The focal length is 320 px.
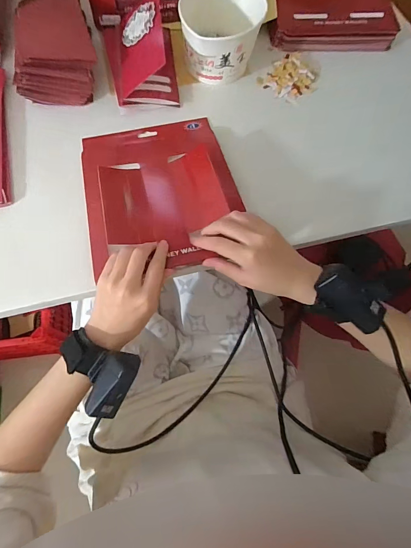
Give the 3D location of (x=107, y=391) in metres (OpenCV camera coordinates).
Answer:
(-0.096, 0.113, 0.313)

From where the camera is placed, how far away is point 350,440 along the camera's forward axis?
78.4cm

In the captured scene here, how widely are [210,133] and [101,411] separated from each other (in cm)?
39.4

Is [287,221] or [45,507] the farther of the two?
[287,221]

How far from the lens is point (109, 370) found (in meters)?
0.316

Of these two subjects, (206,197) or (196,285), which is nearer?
(206,197)

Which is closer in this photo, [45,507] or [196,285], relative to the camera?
[45,507]

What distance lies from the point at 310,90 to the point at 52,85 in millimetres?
405

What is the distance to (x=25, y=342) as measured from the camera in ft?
2.092

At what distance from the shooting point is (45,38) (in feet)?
1.385

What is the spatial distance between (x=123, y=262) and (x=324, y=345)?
1.909ft

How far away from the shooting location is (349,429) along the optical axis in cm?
77.2

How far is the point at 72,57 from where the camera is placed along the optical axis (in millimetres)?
421

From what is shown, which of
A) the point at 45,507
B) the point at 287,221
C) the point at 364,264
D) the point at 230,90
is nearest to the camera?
the point at 45,507

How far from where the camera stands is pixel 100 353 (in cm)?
33.5

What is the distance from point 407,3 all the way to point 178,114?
118.2 centimetres

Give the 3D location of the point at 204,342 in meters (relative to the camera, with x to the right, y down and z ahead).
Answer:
(-0.002, 0.102, 0.488)

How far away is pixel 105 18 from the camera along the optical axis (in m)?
0.511

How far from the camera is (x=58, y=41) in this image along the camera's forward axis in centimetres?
42.5

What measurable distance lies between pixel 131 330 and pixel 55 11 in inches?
19.62

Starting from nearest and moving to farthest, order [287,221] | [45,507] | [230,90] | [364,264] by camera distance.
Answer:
1. [45,507]
2. [287,221]
3. [230,90]
4. [364,264]

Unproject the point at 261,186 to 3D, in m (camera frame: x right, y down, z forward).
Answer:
(0.081, -0.129, 0.457)

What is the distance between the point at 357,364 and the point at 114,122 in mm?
656
